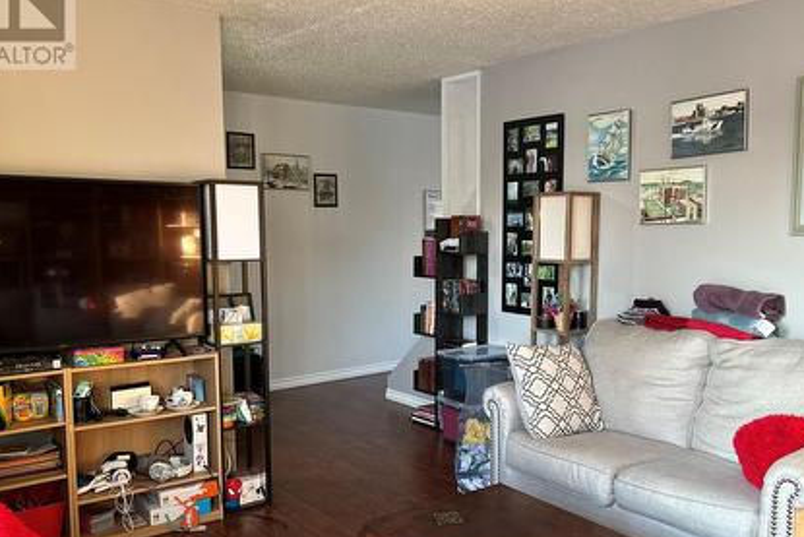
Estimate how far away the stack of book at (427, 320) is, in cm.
514.8
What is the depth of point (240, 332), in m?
3.43
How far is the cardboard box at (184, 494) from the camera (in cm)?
329.5
